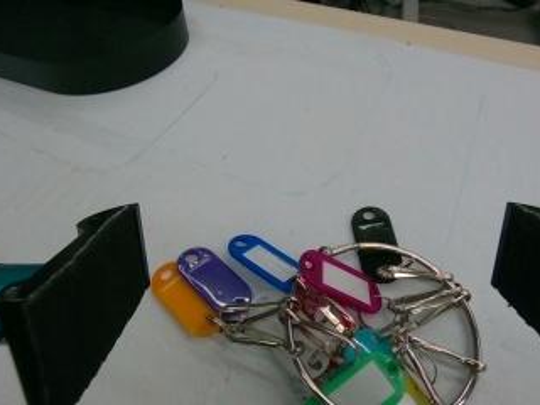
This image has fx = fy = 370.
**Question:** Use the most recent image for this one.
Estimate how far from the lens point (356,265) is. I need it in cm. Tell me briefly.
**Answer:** Close to 19.4 centimetres.

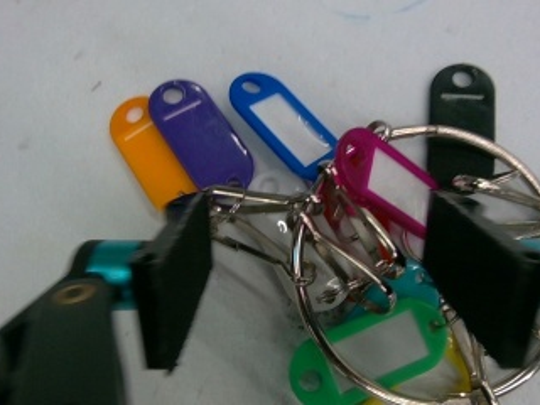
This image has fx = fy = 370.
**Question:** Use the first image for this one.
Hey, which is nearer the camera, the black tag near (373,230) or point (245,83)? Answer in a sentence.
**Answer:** The black tag near (373,230) is in front.

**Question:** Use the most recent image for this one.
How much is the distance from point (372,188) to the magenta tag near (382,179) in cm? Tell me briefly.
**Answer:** About 0.5 centimetres, straight-line.

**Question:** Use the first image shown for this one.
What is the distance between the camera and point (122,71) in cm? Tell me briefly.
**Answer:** Roughly 29.6 centimetres.

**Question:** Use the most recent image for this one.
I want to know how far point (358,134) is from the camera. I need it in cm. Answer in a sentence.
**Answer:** I'd say 10.4 centimetres.

